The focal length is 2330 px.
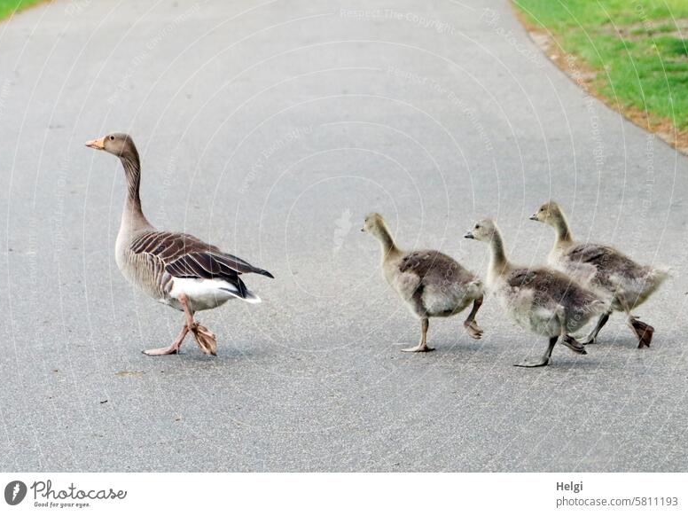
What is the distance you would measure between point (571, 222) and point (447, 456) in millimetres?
9080

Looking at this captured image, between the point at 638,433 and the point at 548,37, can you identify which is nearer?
the point at 638,433

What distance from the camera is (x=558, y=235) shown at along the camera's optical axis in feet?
52.9

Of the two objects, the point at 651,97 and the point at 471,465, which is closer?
the point at 471,465

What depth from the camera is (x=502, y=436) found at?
12.4m

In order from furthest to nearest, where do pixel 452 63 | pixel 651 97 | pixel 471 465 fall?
pixel 452 63
pixel 651 97
pixel 471 465

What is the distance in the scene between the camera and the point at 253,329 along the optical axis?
16312mm

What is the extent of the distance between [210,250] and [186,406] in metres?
2.01

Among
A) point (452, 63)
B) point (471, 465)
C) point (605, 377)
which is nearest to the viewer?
point (471, 465)

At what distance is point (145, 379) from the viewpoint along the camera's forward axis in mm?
14303

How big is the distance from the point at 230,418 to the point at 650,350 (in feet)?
10.3

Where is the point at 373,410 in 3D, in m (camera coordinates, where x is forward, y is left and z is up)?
(13.29, -0.17, -0.87)

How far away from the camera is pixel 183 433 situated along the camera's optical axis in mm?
12733

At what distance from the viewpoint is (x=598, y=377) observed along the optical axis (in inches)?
550

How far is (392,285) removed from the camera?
15.5m

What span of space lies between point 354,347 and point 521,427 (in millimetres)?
2960

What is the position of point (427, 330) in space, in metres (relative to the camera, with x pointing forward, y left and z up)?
(15.99, -0.58, -0.50)

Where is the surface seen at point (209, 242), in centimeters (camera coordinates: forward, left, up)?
(2044, 118, 14)

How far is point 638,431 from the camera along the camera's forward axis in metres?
12.4

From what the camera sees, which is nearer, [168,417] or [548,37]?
[168,417]

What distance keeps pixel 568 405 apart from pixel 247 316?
14.1ft

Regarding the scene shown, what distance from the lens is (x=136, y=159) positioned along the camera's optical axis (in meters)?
16.9

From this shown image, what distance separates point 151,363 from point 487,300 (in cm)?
361
